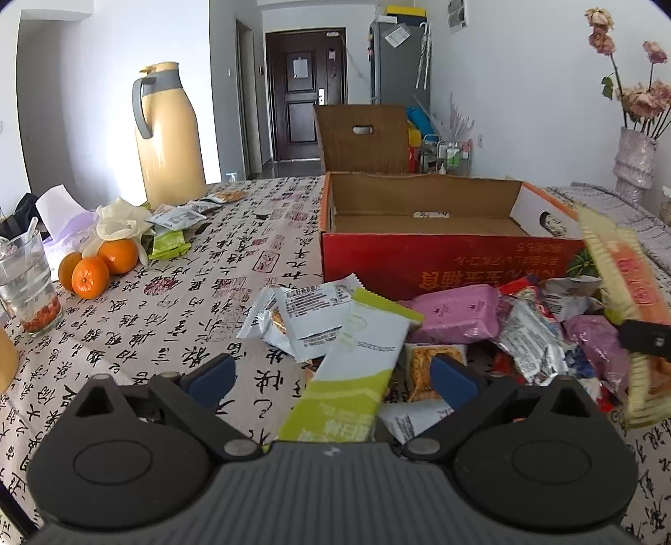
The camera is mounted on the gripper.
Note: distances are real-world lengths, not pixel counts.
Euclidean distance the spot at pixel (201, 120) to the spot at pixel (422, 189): 255.8 cm
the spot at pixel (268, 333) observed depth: 22.6 cm
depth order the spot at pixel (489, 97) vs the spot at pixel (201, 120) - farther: the spot at pixel (201, 120)
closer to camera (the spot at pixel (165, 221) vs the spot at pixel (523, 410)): the spot at pixel (523, 410)
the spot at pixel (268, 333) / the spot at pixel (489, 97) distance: 196.2 cm
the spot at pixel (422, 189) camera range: 44.8 cm
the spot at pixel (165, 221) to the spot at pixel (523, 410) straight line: 45.5 cm
